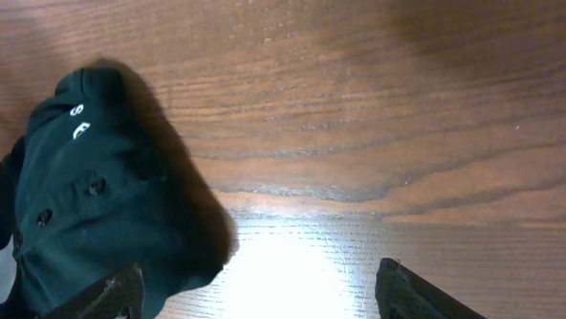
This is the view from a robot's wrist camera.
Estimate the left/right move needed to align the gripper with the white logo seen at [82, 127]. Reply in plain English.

It comes to 13.5 cm left.

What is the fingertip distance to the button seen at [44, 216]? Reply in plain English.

approx 21.8 cm

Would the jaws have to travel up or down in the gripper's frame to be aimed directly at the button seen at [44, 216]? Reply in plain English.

Move the gripper down.

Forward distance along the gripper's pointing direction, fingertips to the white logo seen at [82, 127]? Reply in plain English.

15.7 cm along the approach axis.

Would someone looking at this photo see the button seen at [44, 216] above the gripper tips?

Yes.

